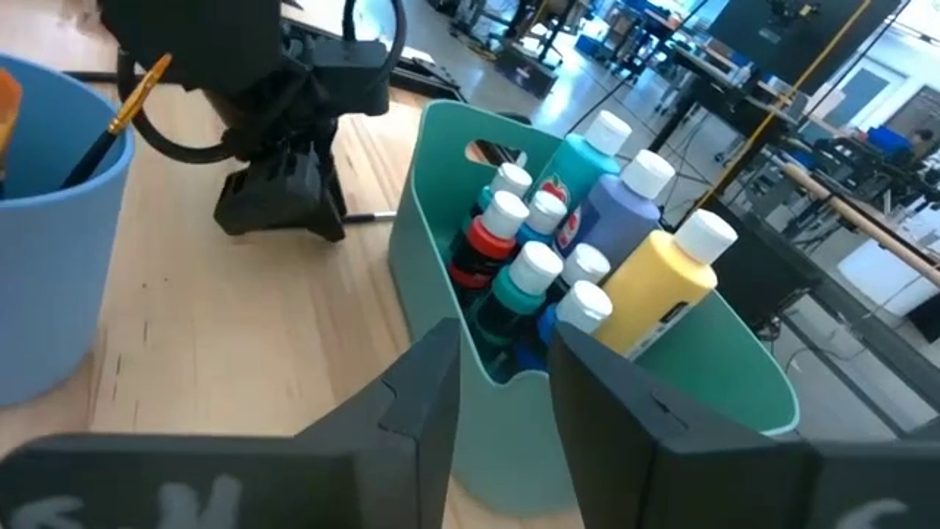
<question>Is the blue cup more or less of a hazard to an arm working on the left side of the view than to one on the right?</question>
<answer>More</answer>
<question>From the camera's view, to sweep the blue cup away from the gripper, do you sweep to the left?</question>
<answer>Yes</answer>
